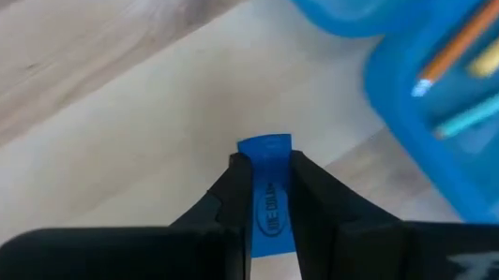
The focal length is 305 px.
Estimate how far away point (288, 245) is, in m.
0.105
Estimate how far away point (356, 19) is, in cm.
11.6
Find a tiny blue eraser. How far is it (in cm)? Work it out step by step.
Pixel: (263, 188)
Edges: (263, 136), (278, 254)
Span in pixels = sqrt((278 - 263)^2 + (254 - 136)^2) = 119 px
Physical span ≈ 4.1 cm
Depth = focal length * physical span / span in pixels = 305 * 4.1 / 119 = 10.5 cm
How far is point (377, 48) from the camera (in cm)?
14.5
